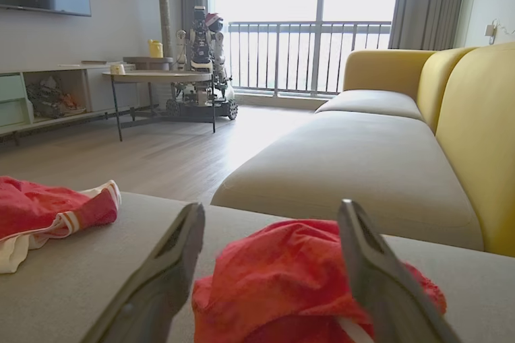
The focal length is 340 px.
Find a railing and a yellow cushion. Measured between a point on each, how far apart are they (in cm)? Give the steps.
Railing: at (284, 54), depth ~ 379.1 cm
Yellow cushion: at (441, 64), depth ~ 160.5 cm
Offset in the image plane ~ 94.2 cm
Depth offset = 379.1 - 160.5 = 218.6 cm
Total distance = sqrt(offset in the image plane**2 + depth offset**2) = sqrt(94.2**2 + 218.6**2) = 238.0 cm
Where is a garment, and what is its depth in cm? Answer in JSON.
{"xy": [6, 214], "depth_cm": 41.5}
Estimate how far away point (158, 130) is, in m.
2.680
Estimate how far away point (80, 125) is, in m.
2.839
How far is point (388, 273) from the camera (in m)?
0.071
